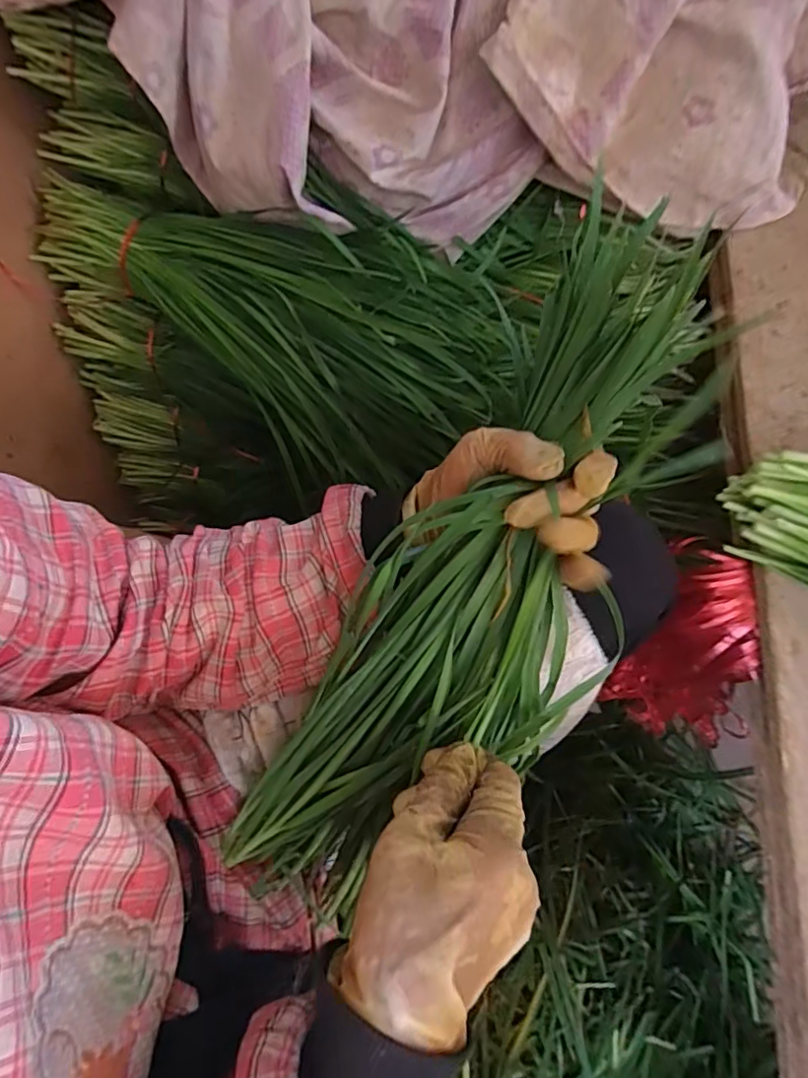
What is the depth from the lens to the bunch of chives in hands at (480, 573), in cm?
30.0
